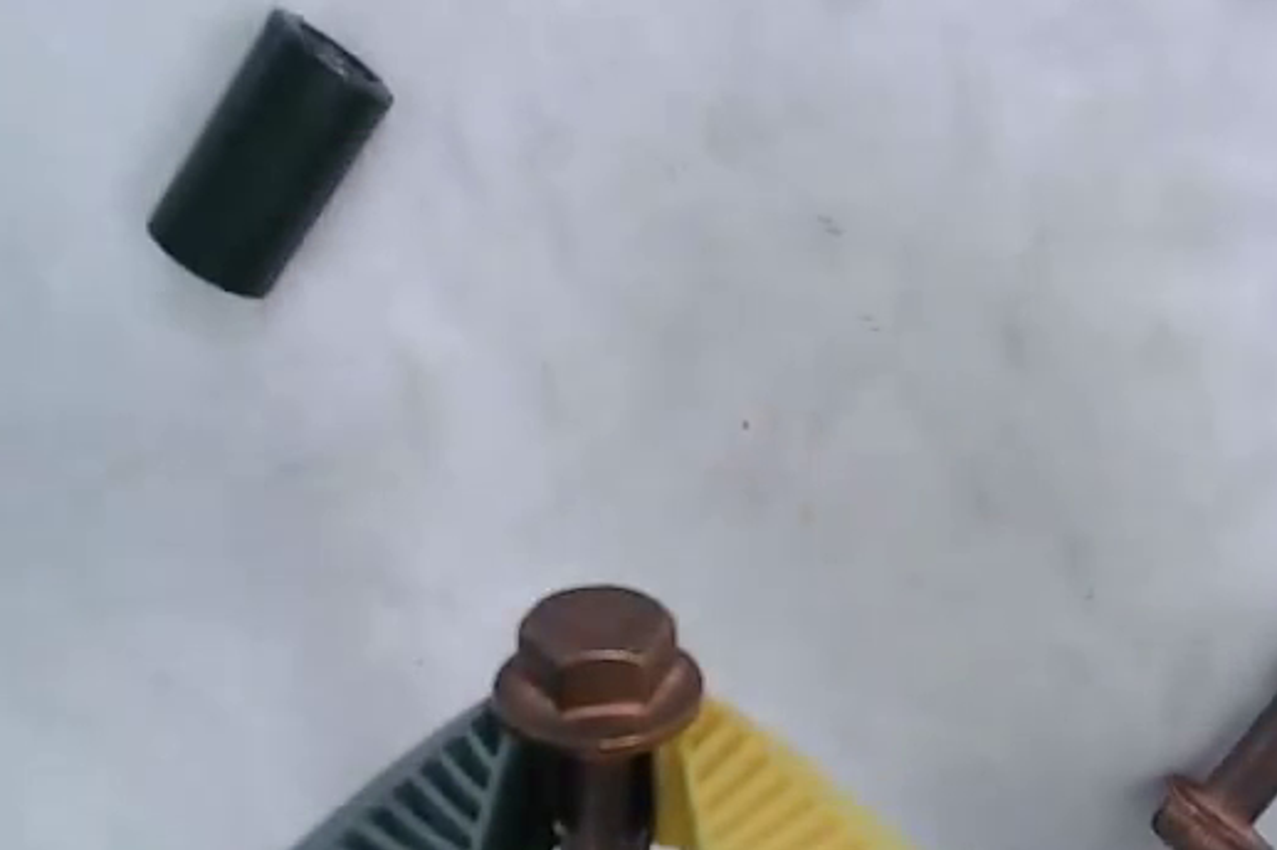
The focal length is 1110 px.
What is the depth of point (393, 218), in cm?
18.6
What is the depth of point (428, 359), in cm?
19.2
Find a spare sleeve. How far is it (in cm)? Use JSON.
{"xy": [270, 151], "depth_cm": 16.6}
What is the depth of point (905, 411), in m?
0.19
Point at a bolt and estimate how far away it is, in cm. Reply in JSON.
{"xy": [591, 673], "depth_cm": 11.5}
